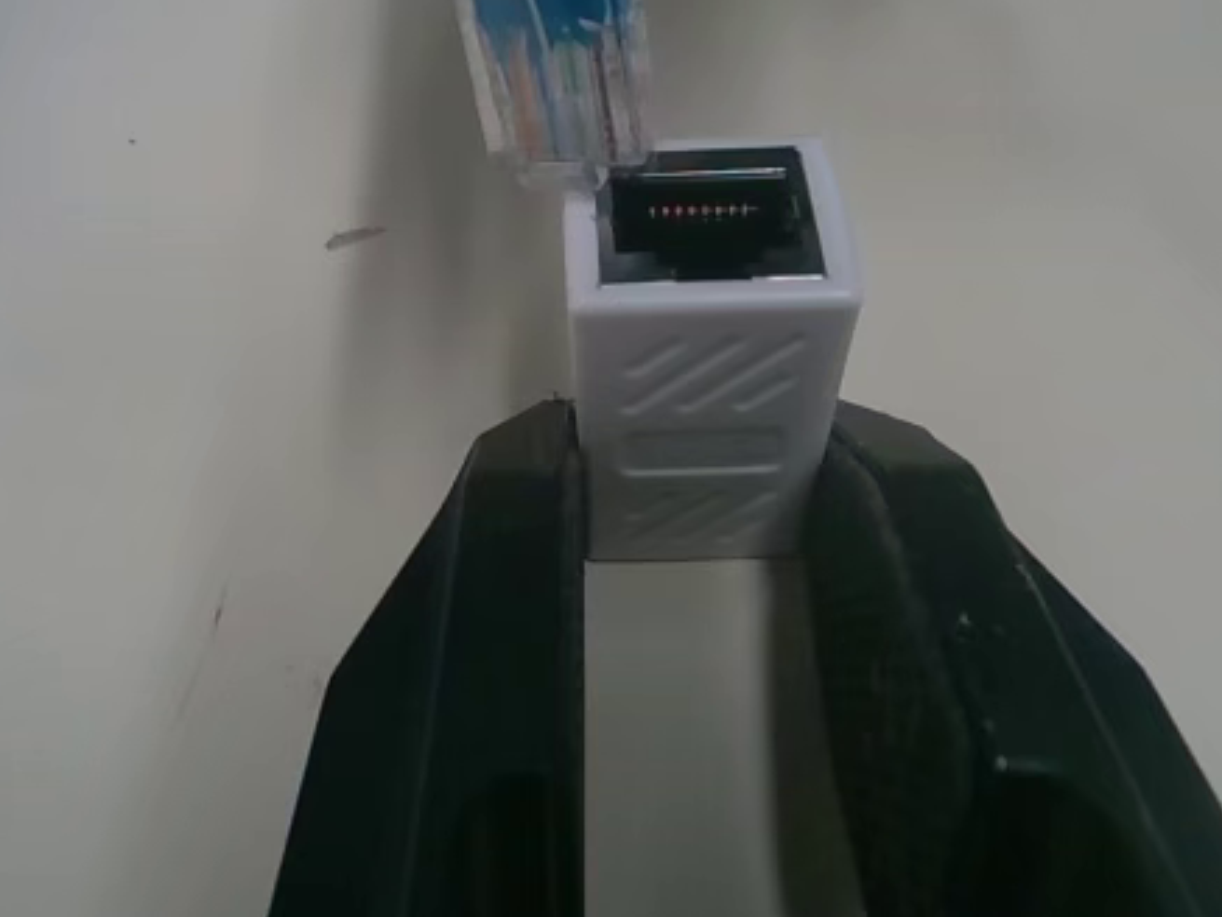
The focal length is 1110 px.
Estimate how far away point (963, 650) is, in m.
0.063
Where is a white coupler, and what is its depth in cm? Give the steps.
Location: (706, 348)
Edge pixels: (574, 359), (847, 343)
Apparent span = √((847 − 574)² + (359 − 343)²) = 273 px
Real span ≈ 2.0 cm
Depth = focal length × real span / apparent span = 1110 × 2.0 / 273 = 8.1 cm
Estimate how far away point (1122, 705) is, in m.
0.063
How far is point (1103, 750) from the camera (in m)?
0.060
